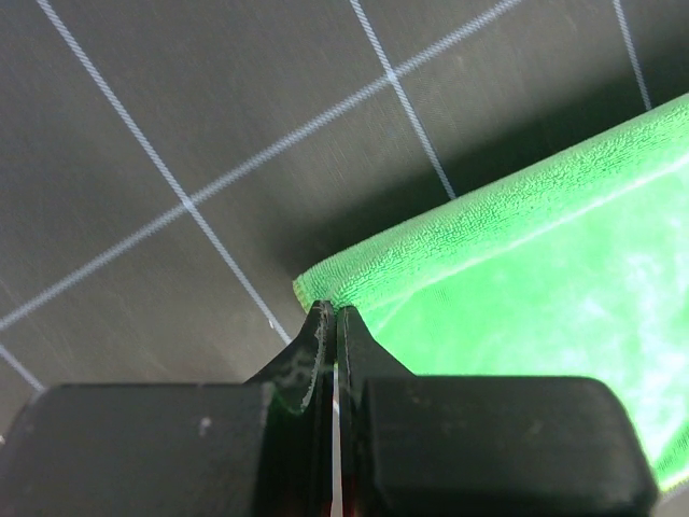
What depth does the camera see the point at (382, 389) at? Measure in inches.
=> Its depth is about 1.4 inches.
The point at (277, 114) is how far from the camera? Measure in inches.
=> Depth: 7.1 inches.
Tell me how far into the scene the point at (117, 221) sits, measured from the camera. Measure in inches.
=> It's roughly 7.1 inches from the lens.
